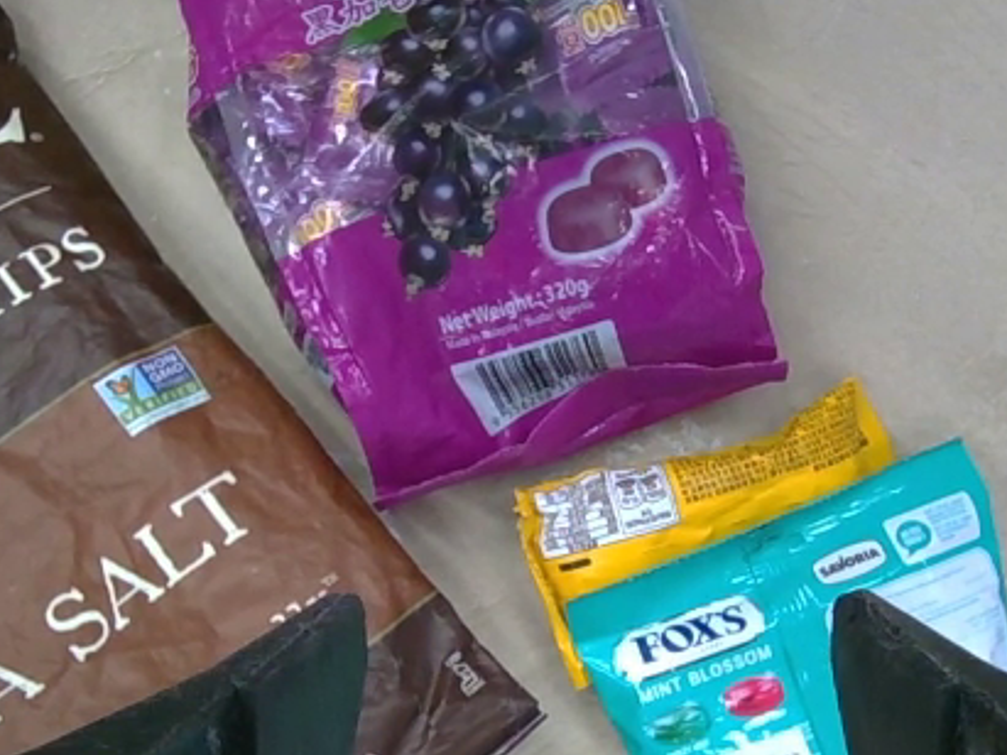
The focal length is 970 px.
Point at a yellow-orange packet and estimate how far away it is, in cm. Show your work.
Position in the image: (596, 530)
Opposite edges: (541, 593), (866, 477)
Apparent size = sqrt((866 - 541)^2 + (593 - 477)^2) = 345 px
Actual size: about 10.7 cm
Distance = focal length * actual size / apparent size = 970 * 10.7 / 345 = 30.1 cm
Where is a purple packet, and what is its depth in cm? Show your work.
Position in the image: (459, 133)
Opposite edges: (252, 246), (701, 83)
Apparent size = sqrt((701 - 252)^2 + (246 - 83)^2) = 478 px
Actual size: about 12.8 cm
Distance = focal length * actual size / apparent size = 970 * 12.8 / 478 = 26.0 cm
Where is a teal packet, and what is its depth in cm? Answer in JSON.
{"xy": [704, 653], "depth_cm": 28.4}
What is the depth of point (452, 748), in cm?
25.9
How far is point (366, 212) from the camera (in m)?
0.245
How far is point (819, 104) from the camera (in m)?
0.325
